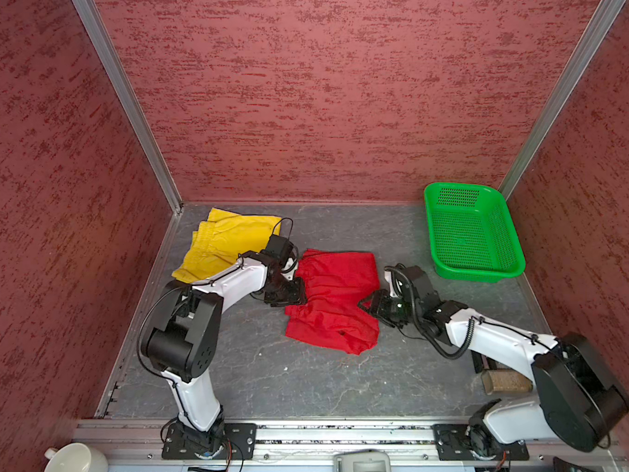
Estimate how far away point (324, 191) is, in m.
1.23
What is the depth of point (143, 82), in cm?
92.9
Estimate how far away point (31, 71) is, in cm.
64.6
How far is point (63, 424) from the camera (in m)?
0.73
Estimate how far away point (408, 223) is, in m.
1.20
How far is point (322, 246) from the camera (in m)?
1.13
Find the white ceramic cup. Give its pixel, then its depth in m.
(70, 469), 0.676 m
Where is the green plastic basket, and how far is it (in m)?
(472, 232), 1.152 m
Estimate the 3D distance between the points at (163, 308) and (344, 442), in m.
0.53
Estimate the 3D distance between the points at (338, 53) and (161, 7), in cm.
42.9
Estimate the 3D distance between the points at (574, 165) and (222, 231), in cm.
104.2
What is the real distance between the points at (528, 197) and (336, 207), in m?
0.64
